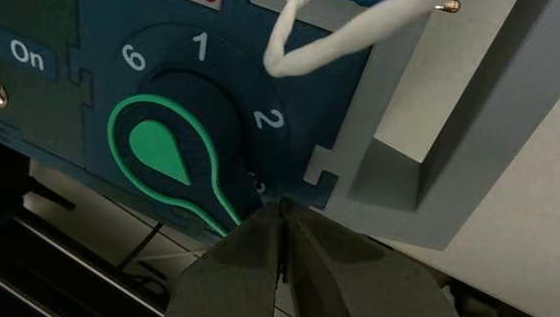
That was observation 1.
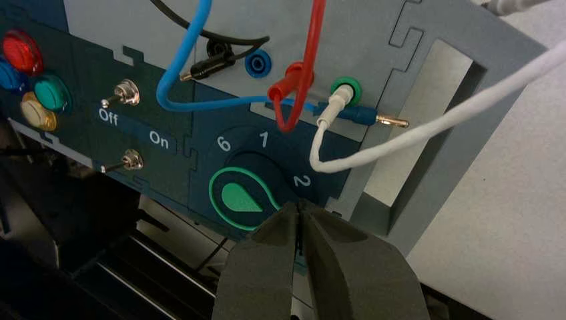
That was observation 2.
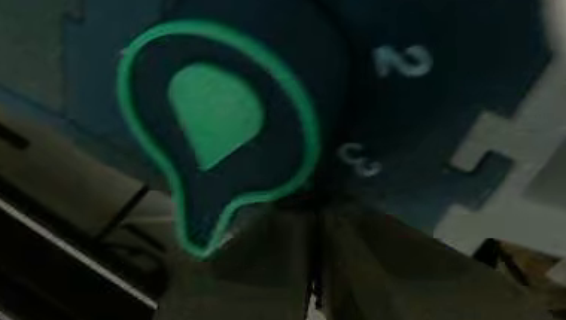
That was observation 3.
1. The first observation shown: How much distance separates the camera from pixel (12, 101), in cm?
18 cm.
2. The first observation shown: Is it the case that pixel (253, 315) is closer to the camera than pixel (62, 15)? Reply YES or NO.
YES.
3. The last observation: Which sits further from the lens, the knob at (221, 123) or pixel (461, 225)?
Pixel (461, 225).
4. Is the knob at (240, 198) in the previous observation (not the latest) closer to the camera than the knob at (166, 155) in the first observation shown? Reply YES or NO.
NO.
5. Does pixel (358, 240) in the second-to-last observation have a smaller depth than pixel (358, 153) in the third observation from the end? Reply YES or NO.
YES.
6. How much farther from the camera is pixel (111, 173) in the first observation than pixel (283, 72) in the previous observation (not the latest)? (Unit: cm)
4 cm.
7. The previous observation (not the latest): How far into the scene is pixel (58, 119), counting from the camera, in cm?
23 cm.
